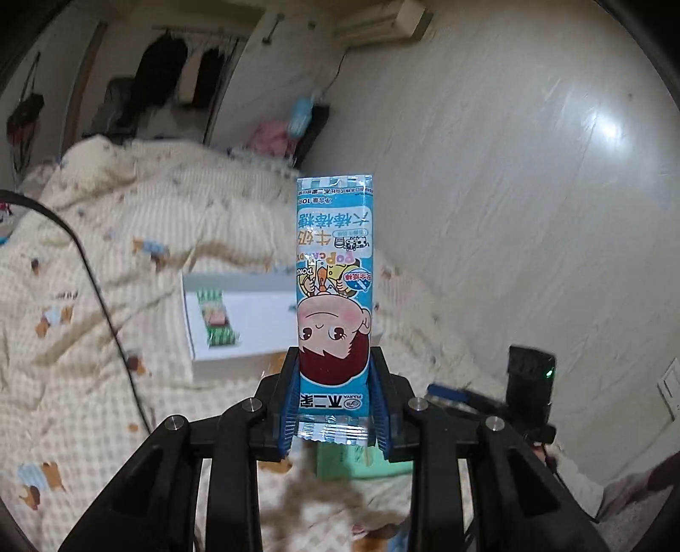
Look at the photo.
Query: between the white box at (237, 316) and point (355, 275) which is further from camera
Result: The white box at (237, 316) lies farther out.
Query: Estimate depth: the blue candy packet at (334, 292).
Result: I'd estimate 11.1 cm.
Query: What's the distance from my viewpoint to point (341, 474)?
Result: About 18.9 cm.
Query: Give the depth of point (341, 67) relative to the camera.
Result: I'd estimate 135.9 cm.
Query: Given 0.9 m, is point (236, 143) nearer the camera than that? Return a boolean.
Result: false
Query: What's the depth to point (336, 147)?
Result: It's 137.9 cm away.
